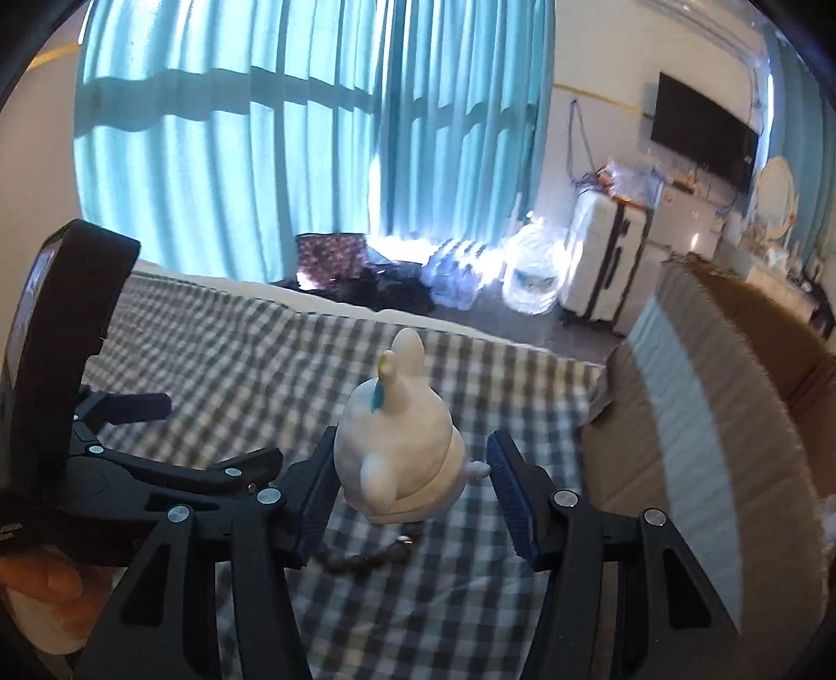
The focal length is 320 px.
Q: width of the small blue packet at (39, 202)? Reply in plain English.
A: I can't answer that: there isn't a small blue packet in the photo.
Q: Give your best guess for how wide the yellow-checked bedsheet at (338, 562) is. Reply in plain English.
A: I can't spot any yellow-checked bedsheet.
